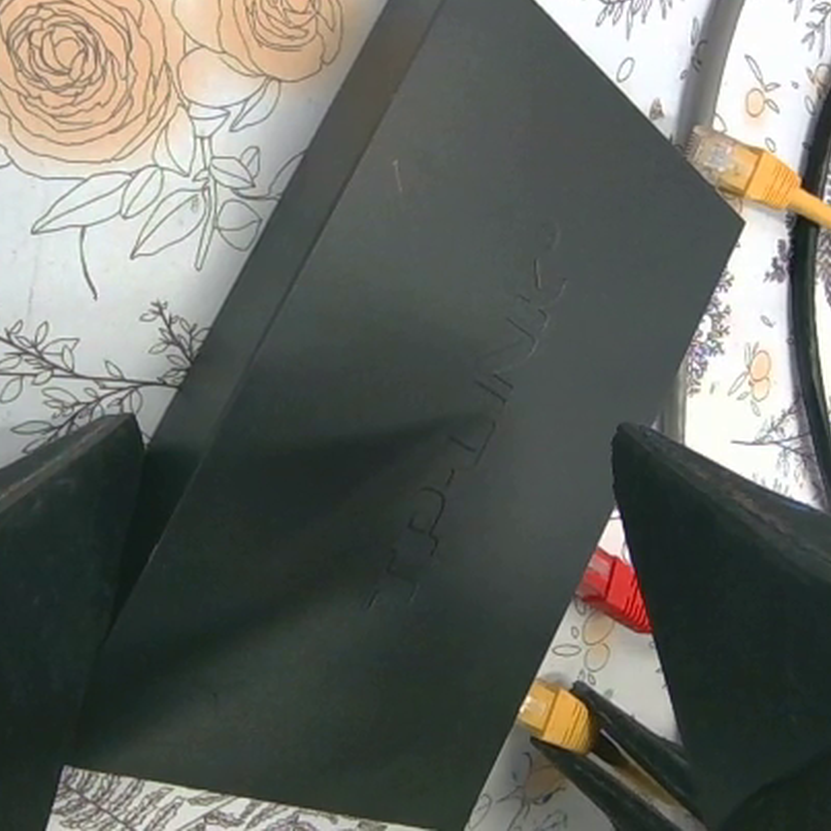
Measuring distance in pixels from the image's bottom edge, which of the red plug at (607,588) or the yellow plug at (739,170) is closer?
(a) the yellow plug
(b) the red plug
b
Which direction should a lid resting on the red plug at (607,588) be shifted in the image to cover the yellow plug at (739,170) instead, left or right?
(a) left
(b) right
b
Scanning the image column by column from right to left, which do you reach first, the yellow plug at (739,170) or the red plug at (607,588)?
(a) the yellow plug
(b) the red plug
a
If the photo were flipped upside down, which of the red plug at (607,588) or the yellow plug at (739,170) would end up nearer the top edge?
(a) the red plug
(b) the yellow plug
a
